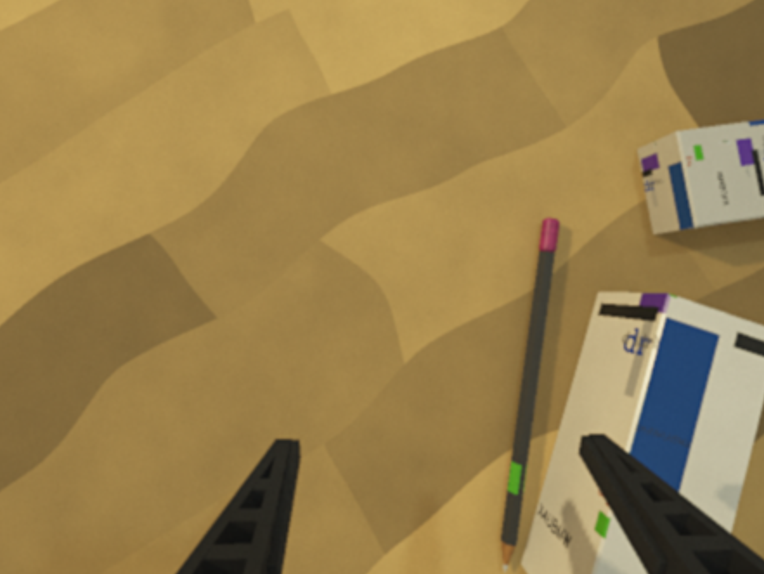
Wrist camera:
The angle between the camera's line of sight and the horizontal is 85 degrees.
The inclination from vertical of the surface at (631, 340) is 0 degrees.
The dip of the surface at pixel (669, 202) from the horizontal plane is 90 degrees.
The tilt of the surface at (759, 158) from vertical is 90 degrees.
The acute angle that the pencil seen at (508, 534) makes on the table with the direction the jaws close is 80 degrees.
